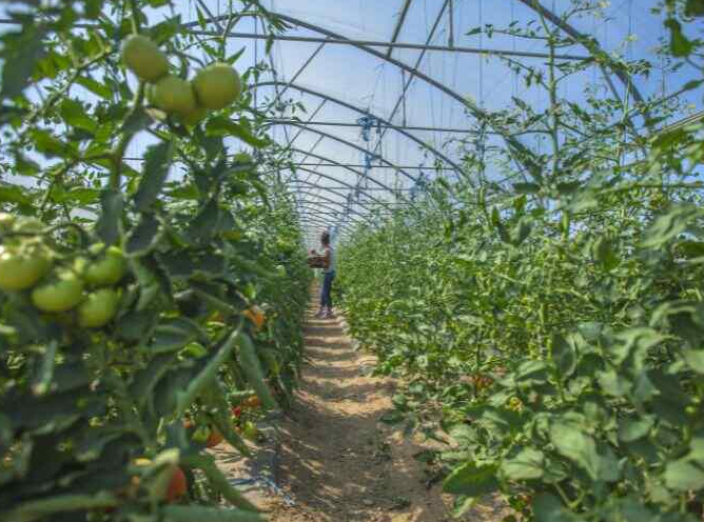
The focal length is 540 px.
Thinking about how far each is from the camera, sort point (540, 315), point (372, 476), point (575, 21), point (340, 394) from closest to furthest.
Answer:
point (540, 315) < point (372, 476) < point (340, 394) < point (575, 21)

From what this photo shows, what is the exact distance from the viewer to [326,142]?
11.8 metres

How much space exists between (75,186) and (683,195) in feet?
4.89

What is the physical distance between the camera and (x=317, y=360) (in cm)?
544

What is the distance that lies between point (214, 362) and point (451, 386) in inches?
55.1

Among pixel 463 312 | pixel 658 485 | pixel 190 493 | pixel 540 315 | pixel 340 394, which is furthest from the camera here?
pixel 340 394

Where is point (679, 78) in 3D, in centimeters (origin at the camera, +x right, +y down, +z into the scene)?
(320, -179, 522)

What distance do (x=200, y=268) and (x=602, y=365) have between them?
68 centimetres

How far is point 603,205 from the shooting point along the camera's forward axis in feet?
4.53

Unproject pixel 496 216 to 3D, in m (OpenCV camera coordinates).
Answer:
(0.30, -0.09, 1.12)

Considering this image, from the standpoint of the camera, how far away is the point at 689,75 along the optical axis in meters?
5.19

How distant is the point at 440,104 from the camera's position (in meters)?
8.92

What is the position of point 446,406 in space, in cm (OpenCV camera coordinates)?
(31, 47, 174)

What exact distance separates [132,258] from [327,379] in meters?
4.09

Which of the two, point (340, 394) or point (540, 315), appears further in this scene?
point (340, 394)

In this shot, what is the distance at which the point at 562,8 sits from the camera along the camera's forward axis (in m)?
5.97

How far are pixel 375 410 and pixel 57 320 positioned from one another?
3123mm

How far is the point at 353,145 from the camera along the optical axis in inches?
418

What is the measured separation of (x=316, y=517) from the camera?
2.20m

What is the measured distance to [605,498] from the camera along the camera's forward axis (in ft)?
2.68

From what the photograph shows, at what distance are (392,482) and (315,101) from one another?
8134 mm

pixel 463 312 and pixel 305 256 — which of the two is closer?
pixel 463 312

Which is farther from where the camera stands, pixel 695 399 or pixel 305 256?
pixel 305 256
